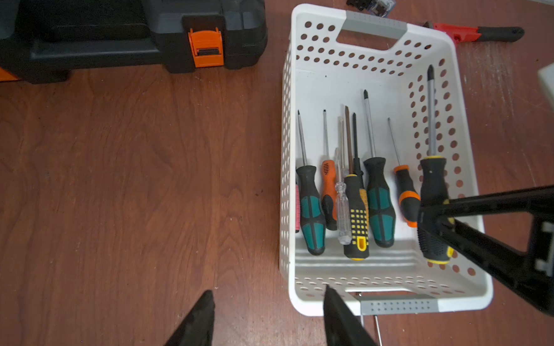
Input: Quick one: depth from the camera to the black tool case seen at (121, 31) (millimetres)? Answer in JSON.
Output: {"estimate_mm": 238}
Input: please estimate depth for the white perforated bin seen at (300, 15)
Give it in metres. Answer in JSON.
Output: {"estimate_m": 0.239}
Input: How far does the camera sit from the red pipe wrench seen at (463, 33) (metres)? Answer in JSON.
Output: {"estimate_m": 0.379}
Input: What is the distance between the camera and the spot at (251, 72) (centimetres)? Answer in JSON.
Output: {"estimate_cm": 30.4}
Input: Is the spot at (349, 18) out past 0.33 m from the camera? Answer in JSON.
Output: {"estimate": false}
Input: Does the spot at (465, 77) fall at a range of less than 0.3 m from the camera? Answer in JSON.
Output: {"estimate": false}
